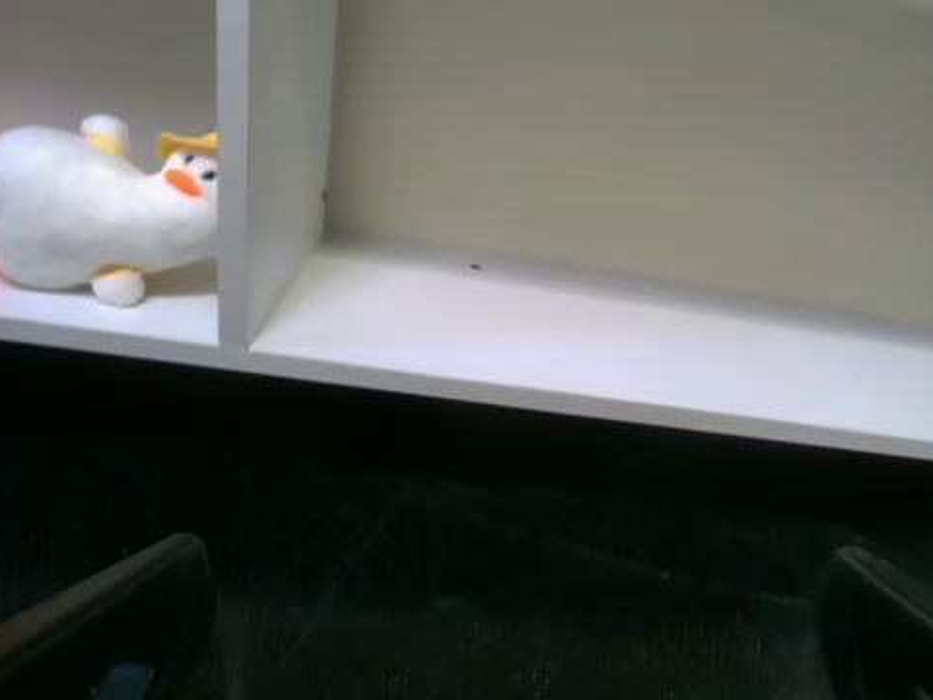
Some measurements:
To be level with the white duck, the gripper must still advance 18.7 cm.
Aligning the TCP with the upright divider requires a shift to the left.
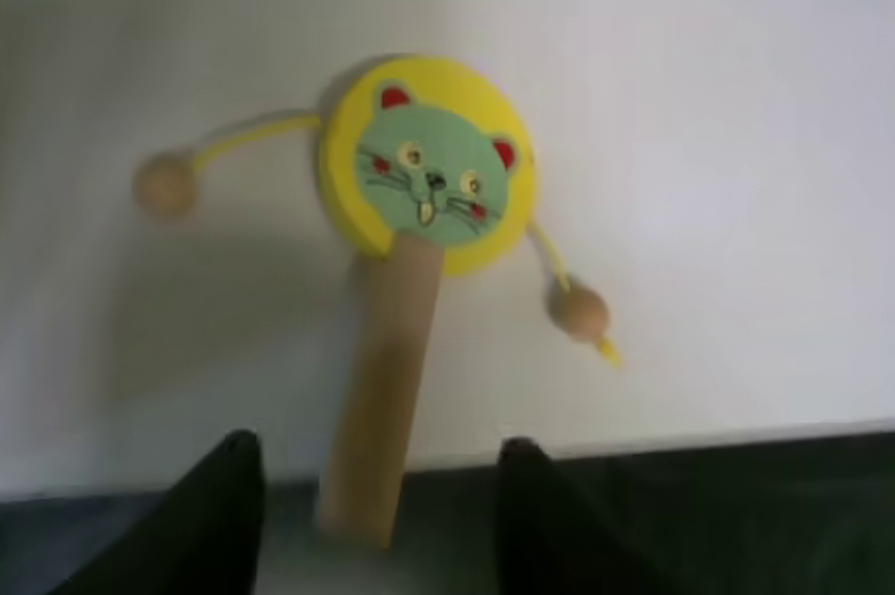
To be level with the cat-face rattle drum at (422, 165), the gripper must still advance 8.2 cm.
